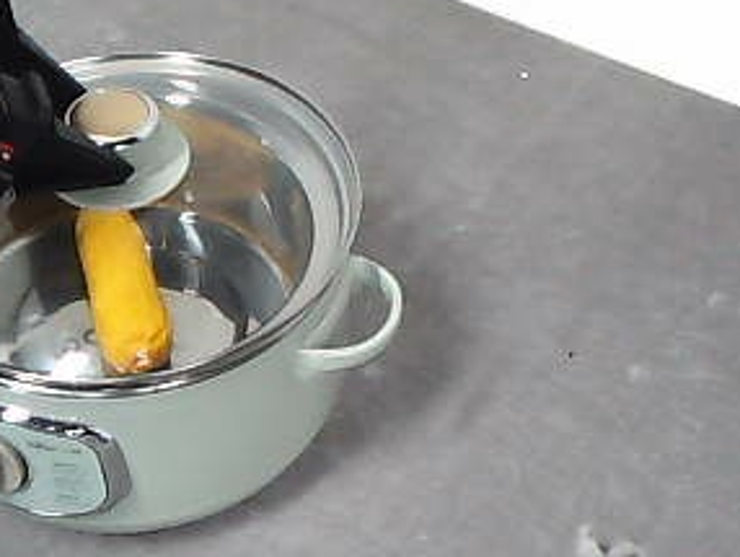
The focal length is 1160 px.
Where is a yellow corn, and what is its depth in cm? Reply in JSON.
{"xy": [133, 322], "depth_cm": 59.8}
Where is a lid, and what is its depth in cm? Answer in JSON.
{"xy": [252, 231], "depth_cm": 66.0}
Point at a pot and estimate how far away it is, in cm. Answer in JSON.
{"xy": [16, 413], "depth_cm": 52.7}
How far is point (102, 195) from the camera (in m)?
0.551
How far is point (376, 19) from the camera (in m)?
0.913
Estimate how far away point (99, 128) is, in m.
0.541
